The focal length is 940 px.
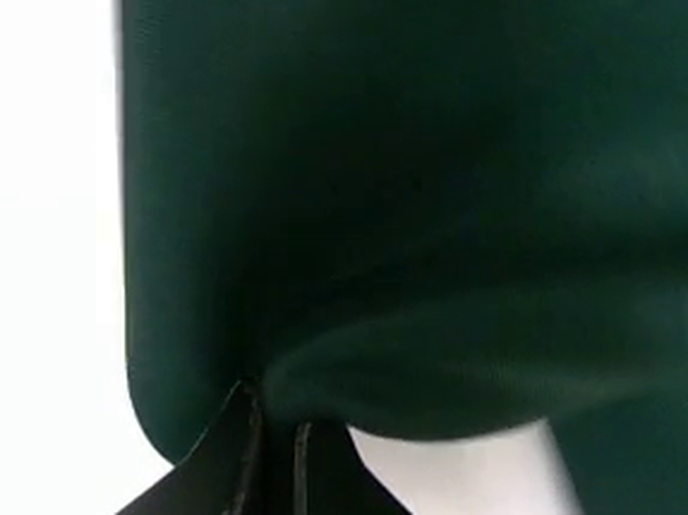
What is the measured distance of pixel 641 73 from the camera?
0.483ft

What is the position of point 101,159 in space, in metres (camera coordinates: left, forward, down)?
(0.047, 0.183, -0.019)

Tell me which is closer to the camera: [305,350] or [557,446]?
[305,350]

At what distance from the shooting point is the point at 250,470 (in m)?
0.107

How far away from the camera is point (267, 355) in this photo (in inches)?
6.53

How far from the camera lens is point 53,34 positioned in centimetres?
17.5

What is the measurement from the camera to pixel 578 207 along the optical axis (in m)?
0.155

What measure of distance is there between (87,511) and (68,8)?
4.69 inches

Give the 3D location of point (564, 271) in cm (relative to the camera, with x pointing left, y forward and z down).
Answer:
(-3.7, 15.8, 0.3)

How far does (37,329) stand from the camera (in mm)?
204

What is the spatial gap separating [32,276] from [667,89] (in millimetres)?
131

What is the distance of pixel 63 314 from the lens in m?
0.201

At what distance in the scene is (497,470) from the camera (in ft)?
0.616

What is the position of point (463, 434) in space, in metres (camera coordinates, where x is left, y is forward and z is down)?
(-0.022, 0.176, 0.033)

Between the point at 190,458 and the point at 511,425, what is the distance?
0.277 feet

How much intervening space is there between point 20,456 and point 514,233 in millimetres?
133

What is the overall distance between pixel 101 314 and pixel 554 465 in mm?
99

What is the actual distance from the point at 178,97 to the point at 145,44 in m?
0.010

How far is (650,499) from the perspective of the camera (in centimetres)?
18.1

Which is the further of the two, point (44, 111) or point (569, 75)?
point (44, 111)
